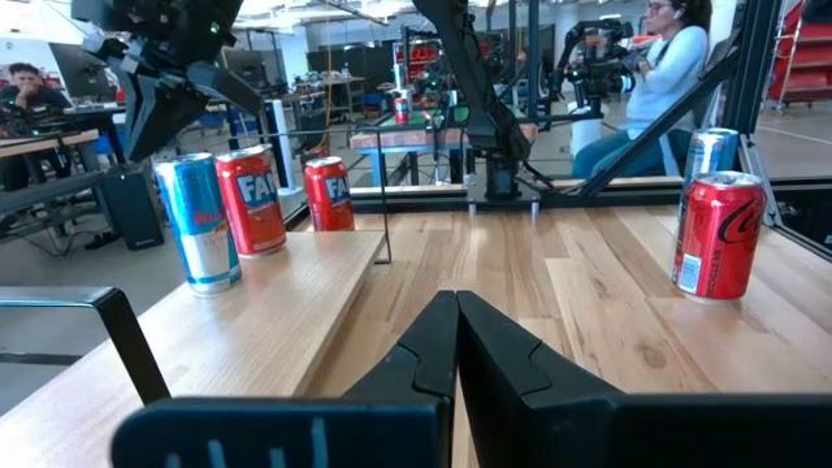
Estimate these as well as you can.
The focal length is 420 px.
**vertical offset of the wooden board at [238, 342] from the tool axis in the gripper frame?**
down 0.143 m

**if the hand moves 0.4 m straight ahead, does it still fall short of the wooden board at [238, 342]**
no

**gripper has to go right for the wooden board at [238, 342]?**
no

